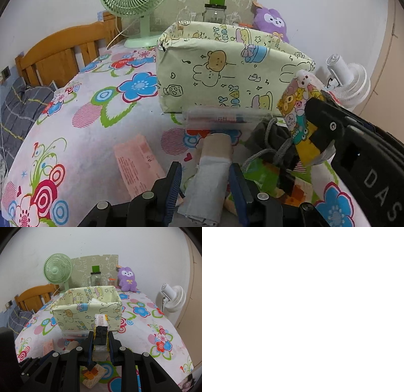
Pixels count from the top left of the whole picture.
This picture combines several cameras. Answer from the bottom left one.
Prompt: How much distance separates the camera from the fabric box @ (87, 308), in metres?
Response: Approximately 0.183 m.

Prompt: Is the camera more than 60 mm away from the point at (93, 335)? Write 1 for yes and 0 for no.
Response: 1

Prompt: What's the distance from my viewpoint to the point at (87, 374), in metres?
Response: 0.113 m, roughly.

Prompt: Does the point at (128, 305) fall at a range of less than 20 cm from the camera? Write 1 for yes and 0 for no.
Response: 0

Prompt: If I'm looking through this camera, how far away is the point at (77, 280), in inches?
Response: Approximately 24.5 in.

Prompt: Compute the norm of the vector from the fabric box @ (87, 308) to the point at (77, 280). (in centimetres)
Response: 55.0 cm

